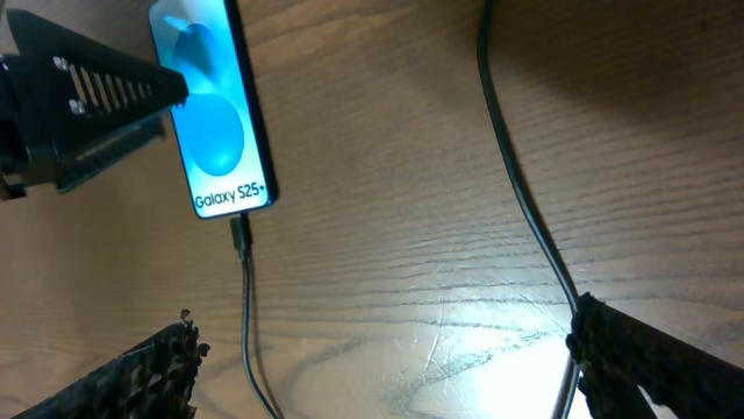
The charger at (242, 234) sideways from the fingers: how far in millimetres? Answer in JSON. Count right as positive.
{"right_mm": -90}
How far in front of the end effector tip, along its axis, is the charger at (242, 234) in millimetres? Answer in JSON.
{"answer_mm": 161}
